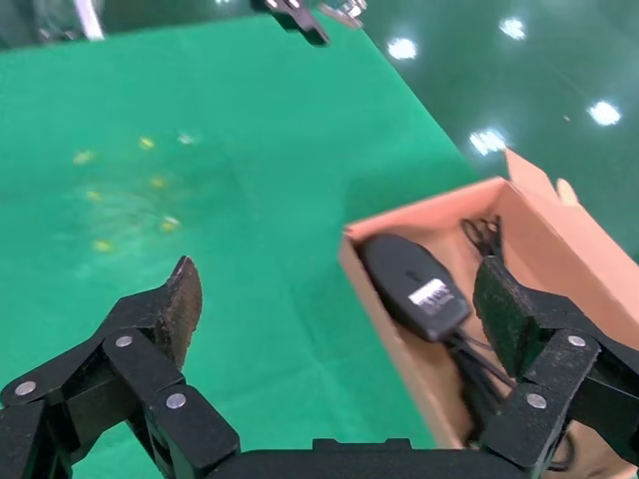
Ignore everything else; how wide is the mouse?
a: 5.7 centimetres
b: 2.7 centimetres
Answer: a
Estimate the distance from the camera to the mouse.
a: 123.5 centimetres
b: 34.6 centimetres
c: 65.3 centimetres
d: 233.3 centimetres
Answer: b
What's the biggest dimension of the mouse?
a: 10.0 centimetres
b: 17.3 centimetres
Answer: a
